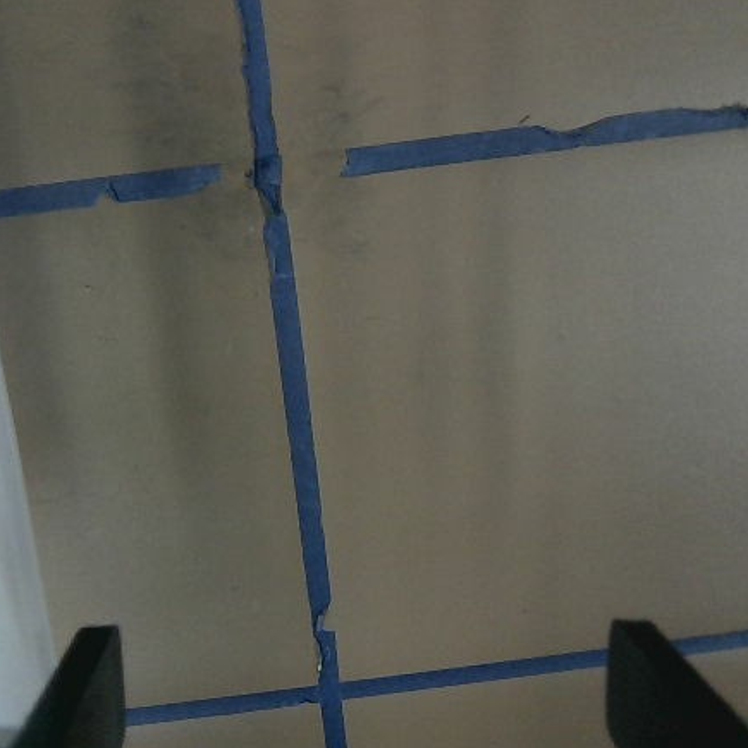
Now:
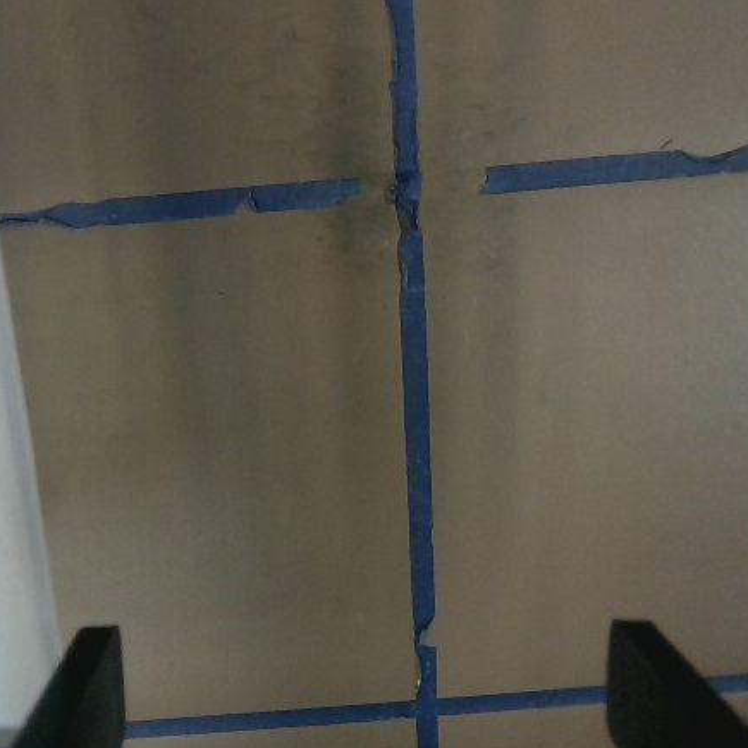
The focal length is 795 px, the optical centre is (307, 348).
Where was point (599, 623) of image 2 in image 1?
[494, 600]
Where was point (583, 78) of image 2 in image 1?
[436, 56]
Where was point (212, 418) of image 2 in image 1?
[89, 412]
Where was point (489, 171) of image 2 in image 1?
[349, 152]
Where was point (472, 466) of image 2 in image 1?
[355, 450]
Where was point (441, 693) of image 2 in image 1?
[343, 677]
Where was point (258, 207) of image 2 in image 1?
[119, 197]
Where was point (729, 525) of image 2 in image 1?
[616, 497]
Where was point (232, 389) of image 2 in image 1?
[108, 382]
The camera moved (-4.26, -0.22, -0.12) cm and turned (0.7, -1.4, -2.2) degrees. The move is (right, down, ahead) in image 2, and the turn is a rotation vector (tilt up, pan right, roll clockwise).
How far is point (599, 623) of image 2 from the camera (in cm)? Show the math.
In image 1: (494, 600)
Lens distortion: small
With the camera's turn undone = (494, 600) rotated by (-0.7, 1.4, 2.2) degrees = (505, 620)
Shift in x = 505 - 599 = -94 px
Pixels from centre = 505 - 307 = 198 px
Depth = (focal length * move right - pixels from centre * move ahead) / shift = (795 * (-4.26) - 198 * (-0.12)) / (-94) = (-3386.7 - (-23.76)) / (-94) = -3362.94 / (-94) = 35.8 cm
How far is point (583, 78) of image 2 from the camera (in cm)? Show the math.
In image 1: (436, 56)
Lens distortion: small
With the camera's turn undone = (436, 56) rotated by (-0.7, 1.4, 2.2) degrees = (466, 71)
Shift in x = 466 - 583 = -117 px
Pixels from centre = 466 - 307 = 159 px
Depth = (focal length * move right - pixels from centre * move ahead) / shift = (795 * (-4.26) - 159 * (-0.12)) / (-117) = (-3386.7 - (-19.08)) / (-117) = -3367.62 / (-117) = 28.8 cm
